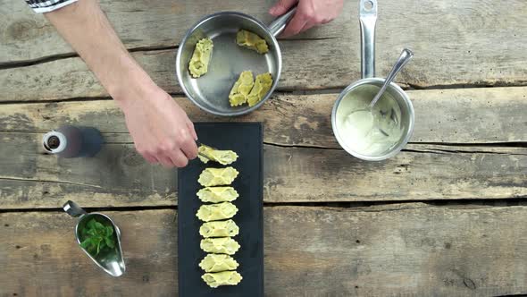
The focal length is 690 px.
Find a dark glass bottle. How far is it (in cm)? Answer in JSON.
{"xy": [73, 141], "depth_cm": 105.5}
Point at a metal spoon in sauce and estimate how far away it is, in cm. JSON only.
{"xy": [367, 111], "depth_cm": 106.5}
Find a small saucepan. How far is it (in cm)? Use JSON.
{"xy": [229, 59], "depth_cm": 109.7}
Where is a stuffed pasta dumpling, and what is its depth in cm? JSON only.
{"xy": [217, 176], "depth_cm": 108.1}
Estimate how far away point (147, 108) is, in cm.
93.5
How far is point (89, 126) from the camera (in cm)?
112.5
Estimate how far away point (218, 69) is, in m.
1.09
